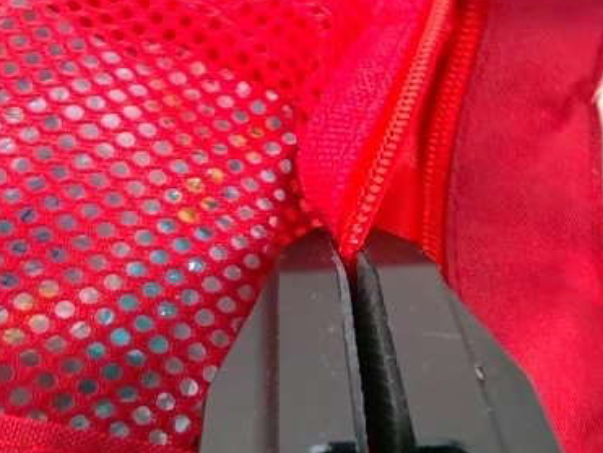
**Question:** What is the distance between the camera and the point at (x=197, y=156)? Give it in millimeters. Leave out the unit.
**Answer:** 106

**Question:** Between the point at (x=594, y=328) and the point at (x=82, y=323), which is further from where the shot was taken?
**Answer:** point at (x=594, y=328)

**Question:** The point at (x=366, y=10) — depth? Give it in millimeters. Leave out the unit.
**Answer:** 122

**Question:** Camera distance of the point at (x=72, y=65)? Give it in millimeters. Leave out the unit.
**Answer:** 108

